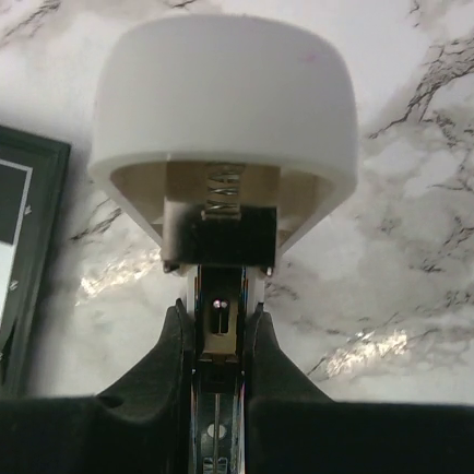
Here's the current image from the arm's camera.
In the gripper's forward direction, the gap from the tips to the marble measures 0.041 m.
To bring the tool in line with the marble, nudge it right.
